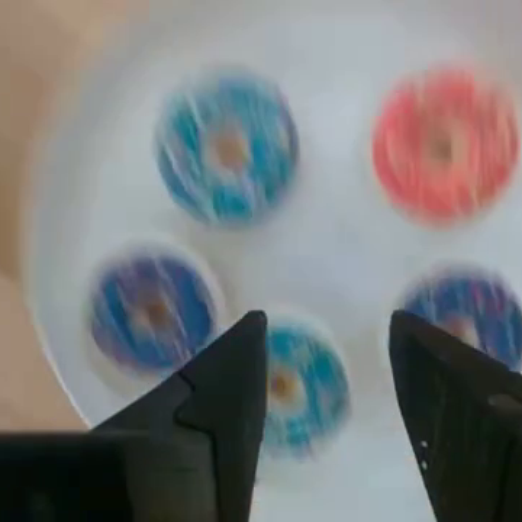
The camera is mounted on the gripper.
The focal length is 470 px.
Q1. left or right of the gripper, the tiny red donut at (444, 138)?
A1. right

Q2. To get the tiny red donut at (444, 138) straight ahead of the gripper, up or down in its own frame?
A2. up

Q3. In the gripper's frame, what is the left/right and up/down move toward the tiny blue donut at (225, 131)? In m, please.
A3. left 0.030 m and up 0.041 m

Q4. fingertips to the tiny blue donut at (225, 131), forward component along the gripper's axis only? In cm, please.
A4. about 5.6 cm

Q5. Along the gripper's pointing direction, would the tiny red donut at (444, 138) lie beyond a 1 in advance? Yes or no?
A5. yes

